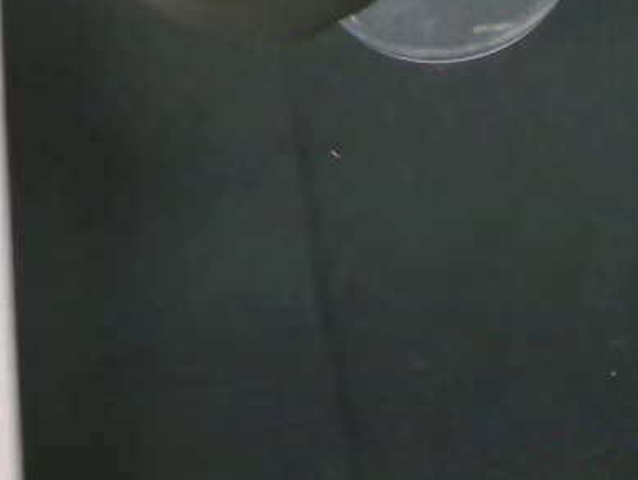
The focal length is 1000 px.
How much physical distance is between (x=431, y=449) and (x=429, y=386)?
0.015 m

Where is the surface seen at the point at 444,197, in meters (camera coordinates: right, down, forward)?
(0.033, -0.011, 0.265)

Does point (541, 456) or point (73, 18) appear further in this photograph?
point (73, 18)

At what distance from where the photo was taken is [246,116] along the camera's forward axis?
276 millimetres

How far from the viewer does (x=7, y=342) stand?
251 millimetres

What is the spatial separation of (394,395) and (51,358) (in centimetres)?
8.7

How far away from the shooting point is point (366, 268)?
0.859ft

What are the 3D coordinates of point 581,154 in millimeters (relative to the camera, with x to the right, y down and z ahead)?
(70, -23, 266)

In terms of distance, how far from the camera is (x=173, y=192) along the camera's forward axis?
272 mm

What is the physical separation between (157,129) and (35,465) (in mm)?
91

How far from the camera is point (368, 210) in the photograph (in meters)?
0.266

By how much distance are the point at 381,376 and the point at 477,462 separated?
3.1 centimetres

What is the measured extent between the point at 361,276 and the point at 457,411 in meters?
0.042

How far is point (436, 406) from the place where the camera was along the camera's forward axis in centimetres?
25.1

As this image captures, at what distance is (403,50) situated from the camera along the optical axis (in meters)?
0.281

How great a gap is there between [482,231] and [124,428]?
0.337 ft

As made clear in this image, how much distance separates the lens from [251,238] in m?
0.266

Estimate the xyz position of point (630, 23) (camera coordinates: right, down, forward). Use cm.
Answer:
(8.7, -6.0, 27.6)

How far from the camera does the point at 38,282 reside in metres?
0.267
